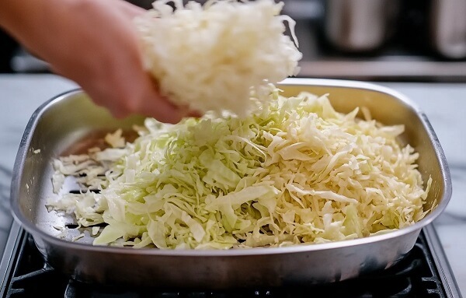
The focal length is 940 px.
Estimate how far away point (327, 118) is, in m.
0.832
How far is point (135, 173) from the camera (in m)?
0.796
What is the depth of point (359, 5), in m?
1.087
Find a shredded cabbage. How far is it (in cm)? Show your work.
Pixel: (250, 179)
Opposite edges: (48, 204), (430, 182)
Size in the image = sqrt((430 - 48)^2 + (204 - 182)^2) = 383 px
Real size: about 31.0 cm
Depth = focal length * real size / size in the image = 940 * 31.0 / 383 = 76.1 cm
